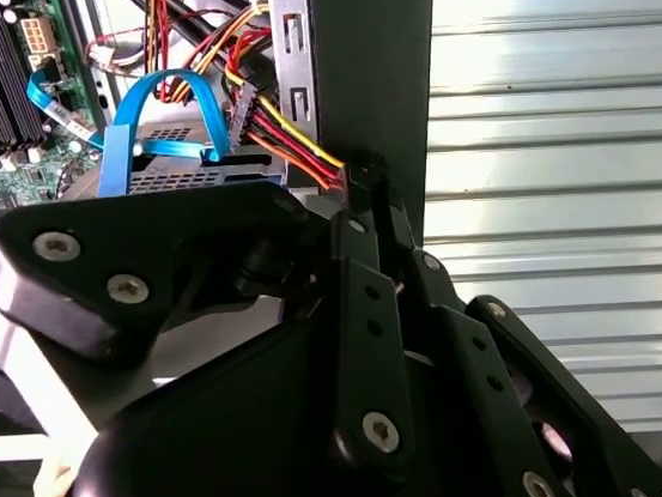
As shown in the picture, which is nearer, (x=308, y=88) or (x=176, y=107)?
(x=308, y=88)

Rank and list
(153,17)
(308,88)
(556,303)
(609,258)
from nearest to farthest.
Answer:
(308,88)
(153,17)
(609,258)
(556,303)

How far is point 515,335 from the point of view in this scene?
111 mm

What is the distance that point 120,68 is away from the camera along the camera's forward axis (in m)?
0.287

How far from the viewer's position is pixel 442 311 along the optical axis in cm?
10.2

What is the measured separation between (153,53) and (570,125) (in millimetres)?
278

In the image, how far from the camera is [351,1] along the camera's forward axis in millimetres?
136

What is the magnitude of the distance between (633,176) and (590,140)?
0.163ft

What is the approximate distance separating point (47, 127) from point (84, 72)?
4.3 centimetres

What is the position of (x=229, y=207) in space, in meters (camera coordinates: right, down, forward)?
(-0.022, -0.009, 0.101)

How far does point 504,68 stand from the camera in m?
0.311

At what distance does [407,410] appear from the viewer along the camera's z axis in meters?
0.072

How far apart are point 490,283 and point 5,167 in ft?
1.220

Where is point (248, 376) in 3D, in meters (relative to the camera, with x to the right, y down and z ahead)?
(-0.013, 0.020, 0.074)

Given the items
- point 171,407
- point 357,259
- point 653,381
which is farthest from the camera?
point 653,381

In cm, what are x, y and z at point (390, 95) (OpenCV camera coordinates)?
(1.9, -4.9, 15.0)

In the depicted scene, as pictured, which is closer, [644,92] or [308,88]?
[308,88]

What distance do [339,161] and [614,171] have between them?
0.940 ft

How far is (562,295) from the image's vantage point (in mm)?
415

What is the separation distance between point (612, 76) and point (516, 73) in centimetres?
6.6

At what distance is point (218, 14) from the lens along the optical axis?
0.930 feet

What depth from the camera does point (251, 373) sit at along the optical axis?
0.245ft

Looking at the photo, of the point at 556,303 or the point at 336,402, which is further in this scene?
the point at 556,303
